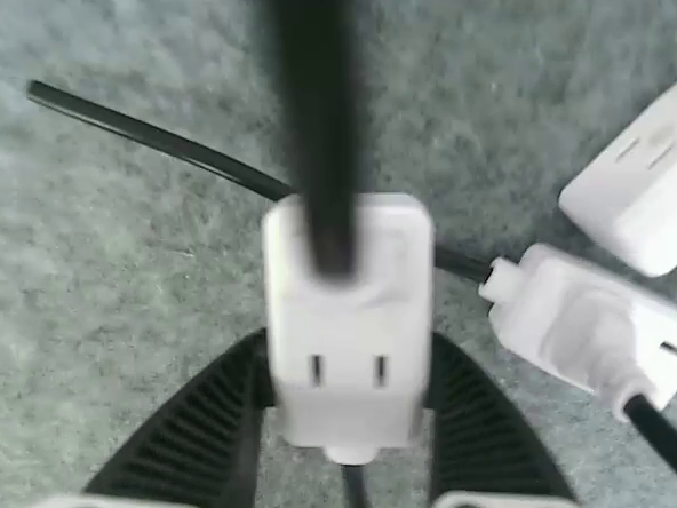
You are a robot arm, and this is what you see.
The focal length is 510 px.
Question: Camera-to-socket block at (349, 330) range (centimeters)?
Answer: 10.2

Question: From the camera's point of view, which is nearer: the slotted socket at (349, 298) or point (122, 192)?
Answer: slotted socket at (349, 298)

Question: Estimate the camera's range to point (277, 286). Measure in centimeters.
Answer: 10.1

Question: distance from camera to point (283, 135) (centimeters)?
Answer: 13.6

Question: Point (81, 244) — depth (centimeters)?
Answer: 14.7

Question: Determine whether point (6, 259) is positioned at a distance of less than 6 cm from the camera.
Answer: no

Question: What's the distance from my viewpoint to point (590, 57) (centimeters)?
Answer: 13.0

